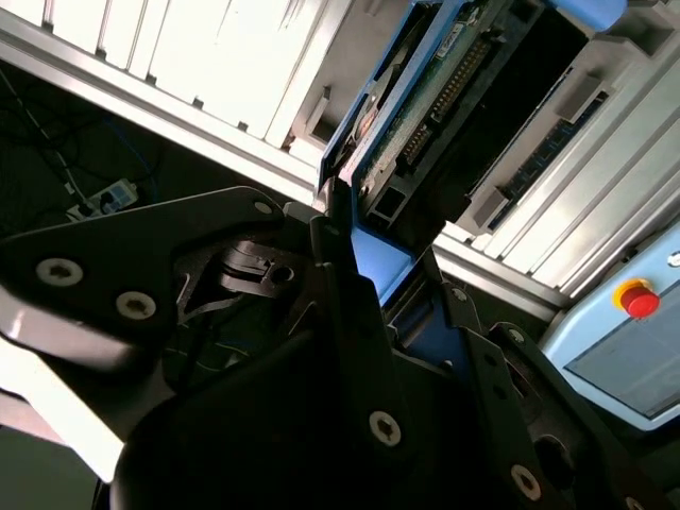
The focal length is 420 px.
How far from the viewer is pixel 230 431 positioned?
0.062 m

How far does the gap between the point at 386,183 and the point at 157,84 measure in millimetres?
291

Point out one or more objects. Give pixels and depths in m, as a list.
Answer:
- disk [424, 97]: 0.126 m

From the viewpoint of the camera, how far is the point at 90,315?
0.063 m

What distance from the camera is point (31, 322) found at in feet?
0.205

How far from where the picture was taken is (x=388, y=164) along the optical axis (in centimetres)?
13.1

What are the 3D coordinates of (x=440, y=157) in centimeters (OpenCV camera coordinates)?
(2.9, -2.7, 11.9)

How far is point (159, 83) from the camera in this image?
0.338 m

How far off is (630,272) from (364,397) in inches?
16.83

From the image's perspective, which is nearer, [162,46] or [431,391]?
[431,391]

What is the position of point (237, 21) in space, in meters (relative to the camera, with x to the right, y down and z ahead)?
(-0.077, -0.175, 0.316)

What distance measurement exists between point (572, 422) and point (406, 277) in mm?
62

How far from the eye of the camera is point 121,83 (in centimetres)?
33.6

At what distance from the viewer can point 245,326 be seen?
4.938 ft

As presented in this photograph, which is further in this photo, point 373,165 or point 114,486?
point 373,165

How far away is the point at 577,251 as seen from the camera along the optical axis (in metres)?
0.425

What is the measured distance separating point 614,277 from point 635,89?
0.172 m

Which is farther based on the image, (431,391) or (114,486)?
(431,391)
